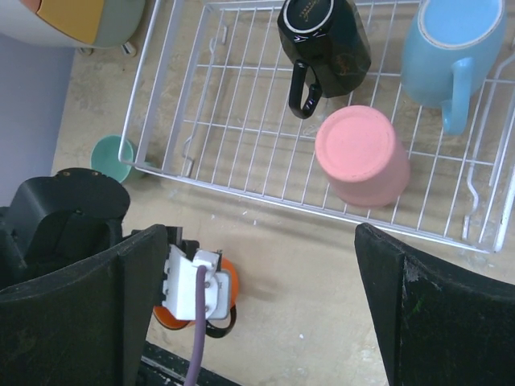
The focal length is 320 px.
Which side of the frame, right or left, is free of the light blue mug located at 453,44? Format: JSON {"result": "left"}
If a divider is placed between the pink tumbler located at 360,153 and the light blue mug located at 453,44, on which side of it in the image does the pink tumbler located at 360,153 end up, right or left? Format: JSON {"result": "left"}
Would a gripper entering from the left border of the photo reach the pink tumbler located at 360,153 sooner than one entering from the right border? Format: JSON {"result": "no"}
